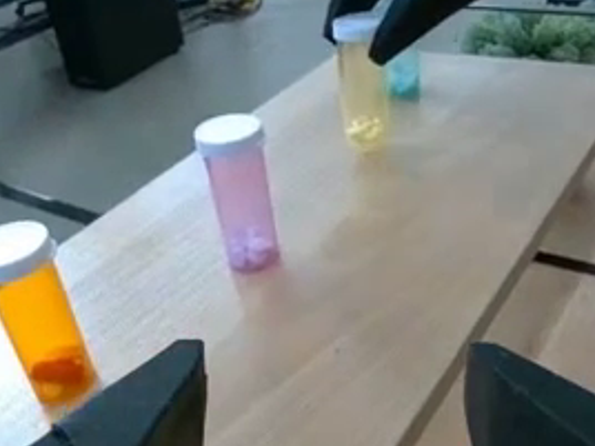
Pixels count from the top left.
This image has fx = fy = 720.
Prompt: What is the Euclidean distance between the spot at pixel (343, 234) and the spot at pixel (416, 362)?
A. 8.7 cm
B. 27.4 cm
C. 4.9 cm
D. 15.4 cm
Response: A

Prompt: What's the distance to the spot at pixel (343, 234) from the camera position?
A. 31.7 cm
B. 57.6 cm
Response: A

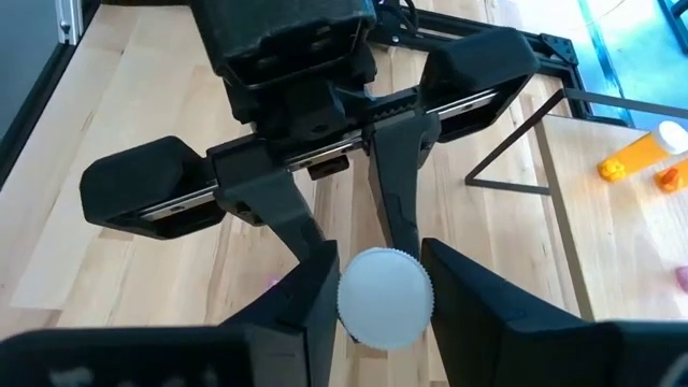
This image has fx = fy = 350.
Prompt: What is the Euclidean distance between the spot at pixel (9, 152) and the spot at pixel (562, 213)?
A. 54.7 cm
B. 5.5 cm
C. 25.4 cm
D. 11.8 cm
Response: A

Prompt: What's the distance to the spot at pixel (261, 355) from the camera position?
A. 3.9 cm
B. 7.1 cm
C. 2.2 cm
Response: A

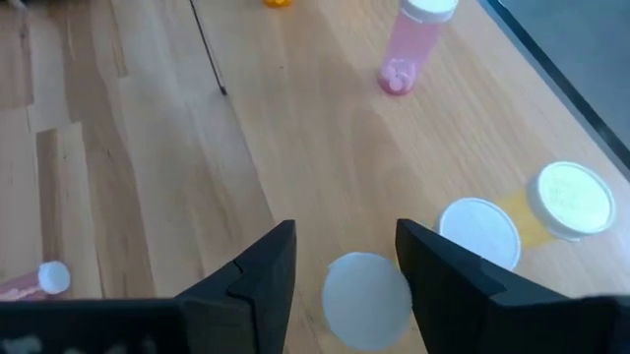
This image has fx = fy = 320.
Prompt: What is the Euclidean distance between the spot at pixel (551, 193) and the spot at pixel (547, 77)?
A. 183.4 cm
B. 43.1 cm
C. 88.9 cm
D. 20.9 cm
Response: A

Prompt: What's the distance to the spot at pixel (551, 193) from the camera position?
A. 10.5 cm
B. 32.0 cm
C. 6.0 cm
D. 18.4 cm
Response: A

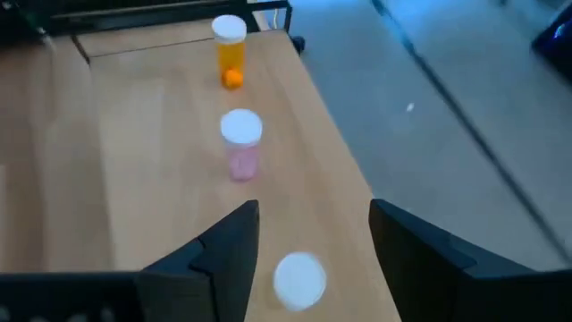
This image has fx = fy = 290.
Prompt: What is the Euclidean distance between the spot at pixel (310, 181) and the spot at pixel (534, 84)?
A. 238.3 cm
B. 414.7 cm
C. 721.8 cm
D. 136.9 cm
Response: A

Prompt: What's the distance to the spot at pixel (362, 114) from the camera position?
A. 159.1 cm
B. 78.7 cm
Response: A

